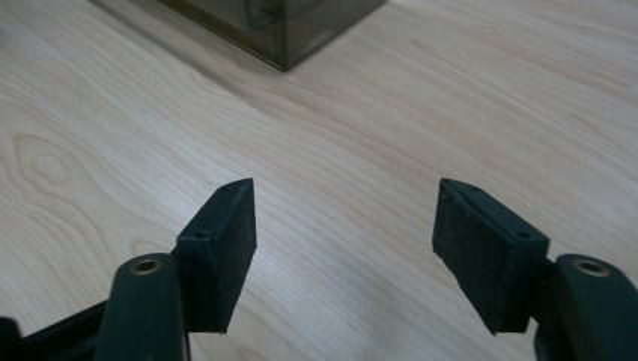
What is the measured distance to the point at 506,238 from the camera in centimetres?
7.0

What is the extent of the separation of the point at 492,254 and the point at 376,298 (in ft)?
0.237

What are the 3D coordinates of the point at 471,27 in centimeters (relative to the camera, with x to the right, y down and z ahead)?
(12.1, -12.1, 25.7)

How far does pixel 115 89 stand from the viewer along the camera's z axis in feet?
0.647

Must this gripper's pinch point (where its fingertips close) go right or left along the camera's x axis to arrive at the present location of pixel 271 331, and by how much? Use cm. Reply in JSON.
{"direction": "left", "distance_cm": 2.7}

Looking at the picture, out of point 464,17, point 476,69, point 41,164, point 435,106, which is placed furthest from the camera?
point 464,17

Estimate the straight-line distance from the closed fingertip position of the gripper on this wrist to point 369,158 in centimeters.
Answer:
7.0

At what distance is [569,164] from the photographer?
0.183 meters

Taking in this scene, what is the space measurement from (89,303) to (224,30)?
181 millimetres

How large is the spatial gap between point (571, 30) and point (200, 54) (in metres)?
0.289

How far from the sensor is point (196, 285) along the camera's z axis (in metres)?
0.069

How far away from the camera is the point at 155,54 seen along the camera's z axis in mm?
218

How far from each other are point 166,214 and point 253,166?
0.048 meters

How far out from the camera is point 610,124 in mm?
204

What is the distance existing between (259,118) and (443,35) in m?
0.161

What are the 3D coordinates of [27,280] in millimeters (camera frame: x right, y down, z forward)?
(-119, 41, 133)

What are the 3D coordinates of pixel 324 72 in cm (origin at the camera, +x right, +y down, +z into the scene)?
(0.4, -7.1, 21.6)

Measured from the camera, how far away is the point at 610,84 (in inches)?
8.88

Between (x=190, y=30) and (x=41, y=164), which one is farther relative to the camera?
(x=190, y=30)

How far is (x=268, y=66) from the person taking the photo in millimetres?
216

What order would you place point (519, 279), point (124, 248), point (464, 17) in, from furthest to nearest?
point (464, 17), point (124, 248), point (519, 279)

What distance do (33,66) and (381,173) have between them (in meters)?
0.225

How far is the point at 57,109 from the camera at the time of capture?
0.186m

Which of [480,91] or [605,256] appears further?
[480,91]

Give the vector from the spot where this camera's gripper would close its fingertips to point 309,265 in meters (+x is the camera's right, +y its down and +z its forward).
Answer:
(-0.013, 0.031, 0.031)

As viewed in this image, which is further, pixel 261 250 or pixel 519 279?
pixel 261 250

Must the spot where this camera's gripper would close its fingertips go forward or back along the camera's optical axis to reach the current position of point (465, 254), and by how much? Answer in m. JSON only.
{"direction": "back", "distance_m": 0.027}
